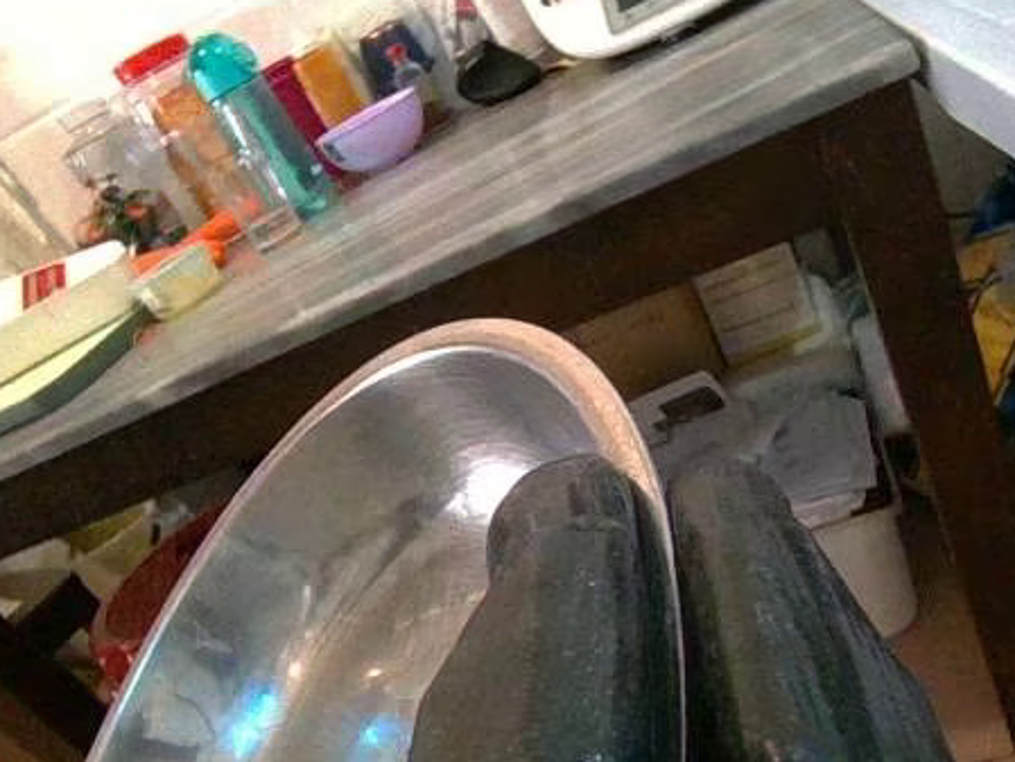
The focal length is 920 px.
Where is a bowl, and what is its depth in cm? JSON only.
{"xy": [376, 136], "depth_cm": 104.8}
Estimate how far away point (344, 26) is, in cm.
117.0
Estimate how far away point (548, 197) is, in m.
0.611
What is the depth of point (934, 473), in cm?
73.1
